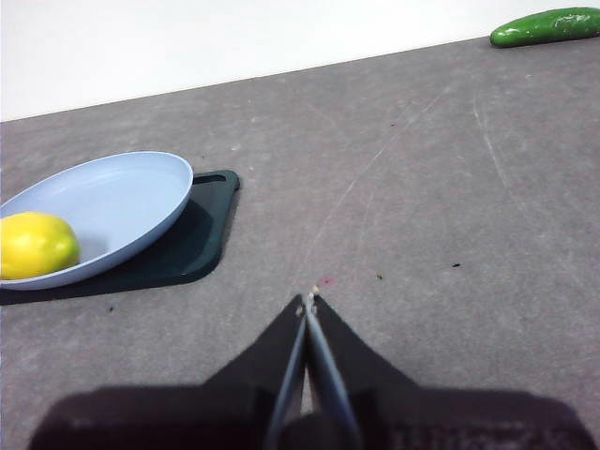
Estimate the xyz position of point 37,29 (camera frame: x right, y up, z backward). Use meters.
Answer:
(-0.437, 0.315, -0.684)

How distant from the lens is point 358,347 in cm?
9.5

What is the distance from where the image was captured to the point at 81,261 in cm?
35.4

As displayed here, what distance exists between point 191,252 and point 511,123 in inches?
13.62

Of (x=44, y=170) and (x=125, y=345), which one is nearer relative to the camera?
(x=125, y=345)

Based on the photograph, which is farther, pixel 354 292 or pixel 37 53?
pixel 37 53

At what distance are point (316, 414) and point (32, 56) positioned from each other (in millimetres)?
824

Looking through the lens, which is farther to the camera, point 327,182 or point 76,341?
point 327,182

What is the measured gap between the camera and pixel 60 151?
59.8 cm

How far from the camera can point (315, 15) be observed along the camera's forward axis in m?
0.68

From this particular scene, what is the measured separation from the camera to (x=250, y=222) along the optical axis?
37.5cm

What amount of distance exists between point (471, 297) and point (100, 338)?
249mm

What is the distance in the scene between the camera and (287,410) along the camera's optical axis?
8.9 cm

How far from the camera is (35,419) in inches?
9.79

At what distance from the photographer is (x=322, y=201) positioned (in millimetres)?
384

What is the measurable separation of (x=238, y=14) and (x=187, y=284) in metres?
0.52

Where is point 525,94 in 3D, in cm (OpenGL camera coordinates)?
(25.2, 15.0, -49.2)

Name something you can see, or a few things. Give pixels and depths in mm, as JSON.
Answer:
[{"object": "plate", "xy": [121, 202], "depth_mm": 419}, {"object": "green cucumber", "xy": [547, 24], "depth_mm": 591}]
